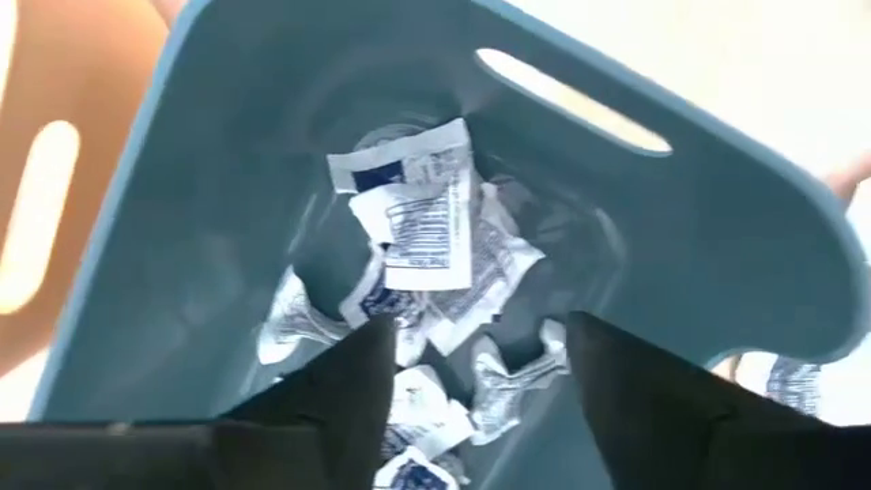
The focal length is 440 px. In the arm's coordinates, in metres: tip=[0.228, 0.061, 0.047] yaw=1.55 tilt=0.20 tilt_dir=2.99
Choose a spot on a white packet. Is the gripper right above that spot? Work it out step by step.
White packet: pixel (506, 256)
Going straight down, the gripper lands at: (467, 291)
Offset right in the image: about 0.013 m
Offset up in the image: about 0.011 m
Image right, in the arm's axes = (cos(yaw), sin(yaw)) = (cos(1.55), sin(1.55)) = (0.021, 1.000)
Image up, in the arm's axes = (-sin(yaw), cos(yaw)) = (-1.000, 0.021)
Move = offset right * image right + offset up * image up = 0.013 * (0.021, 1.000) + 0.011 * (-1.000, 0.021) = (-0.011, 0.013) m
Goal = tip + move = (0.228, 0.061) + (-0.011, 0.013) = (0.217, 0.074) m
Length of the move = sqrt((-0.011)^2 + 0.013^2) = 0.017 m
Lined up (within 0.02 m)? 0.017 < 0.02, so yes
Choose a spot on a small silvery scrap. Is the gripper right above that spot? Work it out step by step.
Small silvery scrap: pixel (504, 387)
Going straight down, the gripper lands at: (467, 291)
Offset right in the image: about 0.014 m
Offset up in the image: about -0.038 m
Image right, in the arm's axes = (cos(yaw), sin(yaw)) = (cos(1.55), sin(1.55)) = (0.021, 1.000)
Image up, in the arm's axes = (-sin(yaw), cos(yaw)) = (-1.000, 0.021)
Move = offset right * image right + offset up * image up = 0.014 * (0.021, 1.000) + (-0.038) * (-1.000, 0.021) = (0.038, 0.013) m
Goal = tip + move = (0.228, 0.061) + (0.038, 0.013) = (0.266, 0.074) m
Length of the move = sqrt(0.038^2 + 0.013^2) = 0.040 m
Lined up (within 0.02 m)? 0.040 >= 0.02, so no
